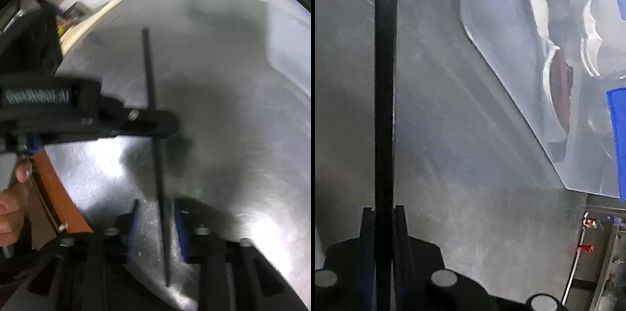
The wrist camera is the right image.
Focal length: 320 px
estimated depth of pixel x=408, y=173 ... 173 mm.
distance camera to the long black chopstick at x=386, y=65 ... 82 mm.
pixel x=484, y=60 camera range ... 239 mm.
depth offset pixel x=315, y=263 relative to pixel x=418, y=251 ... 27 mm.
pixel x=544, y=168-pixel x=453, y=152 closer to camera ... Pixel x=453, y=152.
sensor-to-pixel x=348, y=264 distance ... 84 mm.
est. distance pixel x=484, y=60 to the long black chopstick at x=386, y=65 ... 167 mm.
